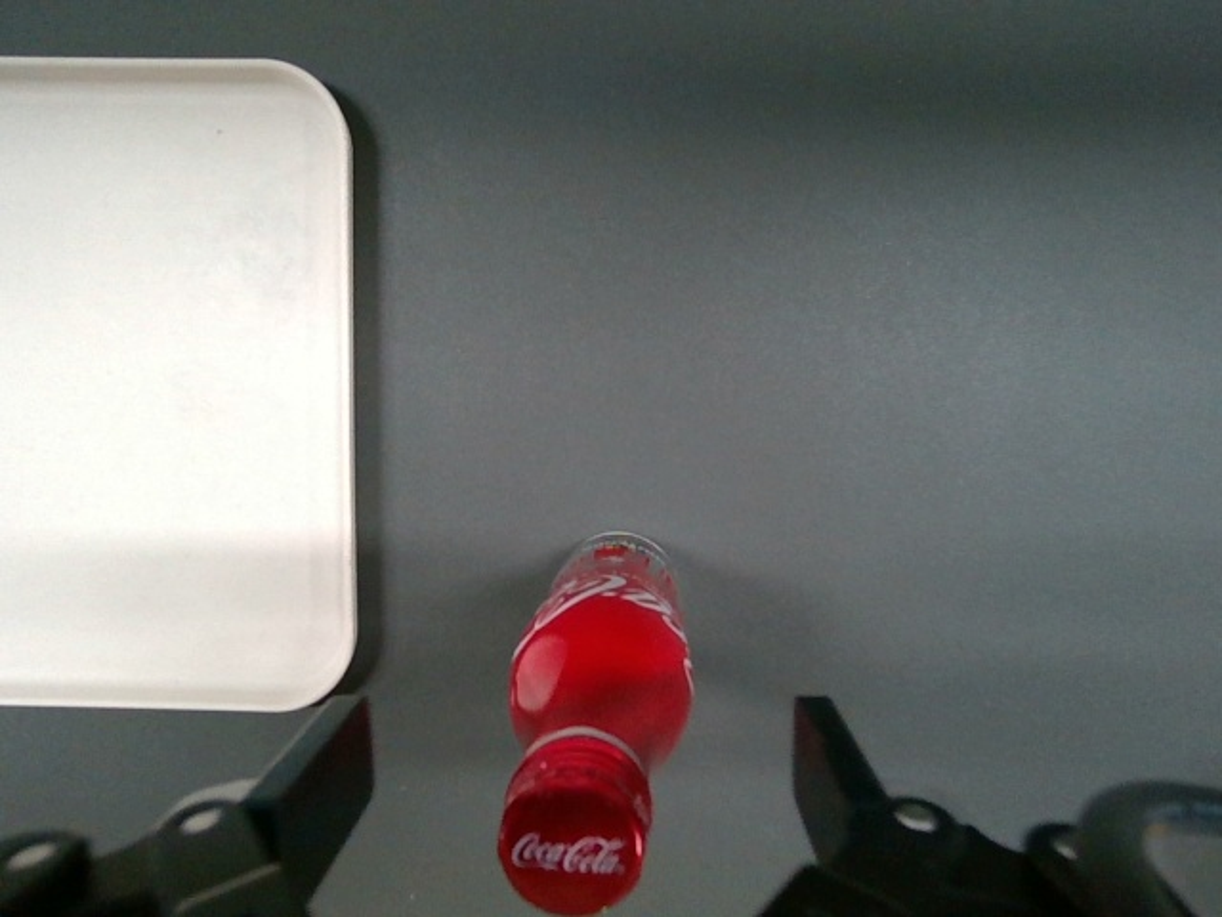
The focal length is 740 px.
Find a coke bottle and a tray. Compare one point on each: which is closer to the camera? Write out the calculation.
Coke bottle: pixel (596, 717), depth ≈ 16.2 cm
Tray: pixel (172, 381), depth ≈ 30.8 cm
Comparison: 16.2 < 30.8
Answer: coke bottle
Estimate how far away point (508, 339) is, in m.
0.30
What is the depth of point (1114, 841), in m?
0.09
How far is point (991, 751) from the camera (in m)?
0.32
